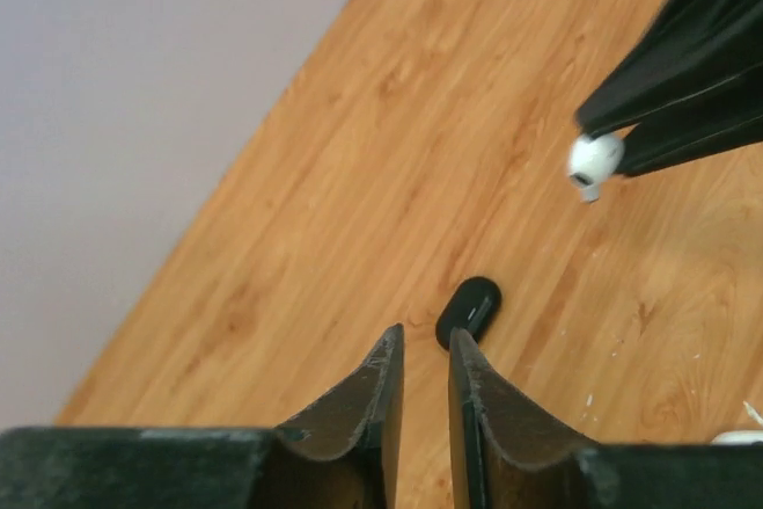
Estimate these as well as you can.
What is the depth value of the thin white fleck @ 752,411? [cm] 32.1
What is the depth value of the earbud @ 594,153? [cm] 14.5
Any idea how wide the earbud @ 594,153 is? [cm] 1.4
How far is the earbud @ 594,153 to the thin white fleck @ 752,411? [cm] 26.7
